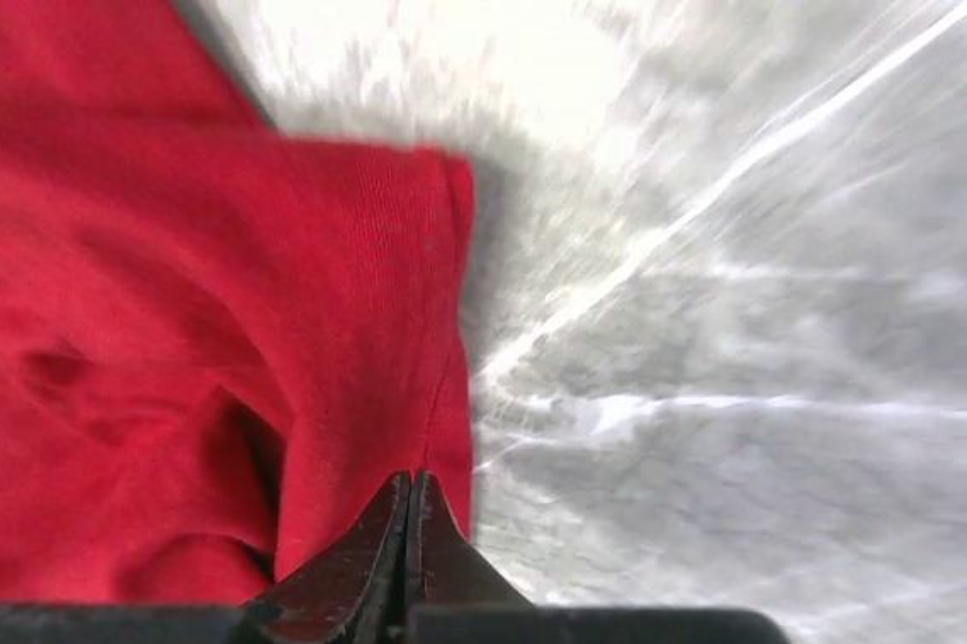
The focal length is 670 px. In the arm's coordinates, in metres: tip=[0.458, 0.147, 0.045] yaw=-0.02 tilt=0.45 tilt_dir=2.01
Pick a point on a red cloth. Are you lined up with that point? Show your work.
Red cloth: at (169, 318)
Where the gripper would land: (425, 459)
Gap right in the picture ≈ -0.049 m
Gap up in the picture ≈ 0.039 m
Picture right, in the arm's axes = (cos(yaw), sin(yaw)) = (cos(-0.02), sin(-0.02)) = (1.000, -0.020)
Picture up, in the arm's axes = (-sin(yaw), cos(yaw)) = (0.020, 1.000)
Move = gap right * picture right + gap up * picture up = -0.049 * (1.000, -0.020) + 0.039 * (0.020, 1.000) = (-0.048, 0.040) m
Goal = tip + move = (0.458, 0.147) + (-0.048, 0.040) = (0.410, 0.187) m
Length of the move = sqrt((-0.048)^2 + 0.040^2) = 0.062 m
Lined up (within 0.02 m)? 0.062 >= 0.02, so no
